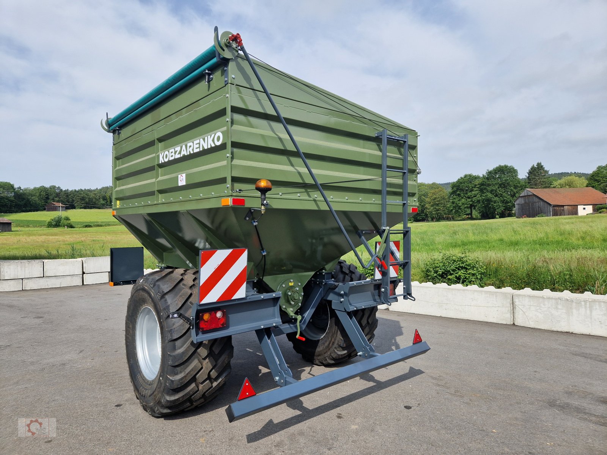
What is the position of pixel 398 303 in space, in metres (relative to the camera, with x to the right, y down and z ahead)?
(2.01, 1.61, 8.09)

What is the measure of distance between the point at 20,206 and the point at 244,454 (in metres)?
31.0

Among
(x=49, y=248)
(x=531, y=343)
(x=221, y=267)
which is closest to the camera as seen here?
(x=221, y=267)

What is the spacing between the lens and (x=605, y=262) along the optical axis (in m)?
7.80

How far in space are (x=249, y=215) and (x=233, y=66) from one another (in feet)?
4.12

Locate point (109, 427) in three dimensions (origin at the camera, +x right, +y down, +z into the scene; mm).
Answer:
(-1654, 1712, 3273)

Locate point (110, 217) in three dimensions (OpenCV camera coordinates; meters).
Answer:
(-3.16, -0.16, 6.27)

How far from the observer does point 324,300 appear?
4.61 metres

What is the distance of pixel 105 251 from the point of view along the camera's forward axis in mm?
15797

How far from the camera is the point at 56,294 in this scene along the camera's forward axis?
1103 cm

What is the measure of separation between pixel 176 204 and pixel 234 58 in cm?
151

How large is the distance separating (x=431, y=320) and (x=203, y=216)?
209 inches

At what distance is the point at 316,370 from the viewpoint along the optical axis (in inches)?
186

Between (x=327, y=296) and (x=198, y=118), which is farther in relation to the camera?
(x=327, y=296)

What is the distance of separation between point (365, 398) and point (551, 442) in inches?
61.6

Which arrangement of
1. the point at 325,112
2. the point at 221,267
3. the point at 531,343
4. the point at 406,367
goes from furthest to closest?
the point at 531,343 > the point at 406,367 > the point at 325,112 > the point at 221,267

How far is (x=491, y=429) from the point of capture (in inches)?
126

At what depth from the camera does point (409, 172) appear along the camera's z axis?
481 cm

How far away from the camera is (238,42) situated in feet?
10.2

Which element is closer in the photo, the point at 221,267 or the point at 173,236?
the point at 221,267

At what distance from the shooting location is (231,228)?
3.42 metres

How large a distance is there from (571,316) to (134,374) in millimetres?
6318
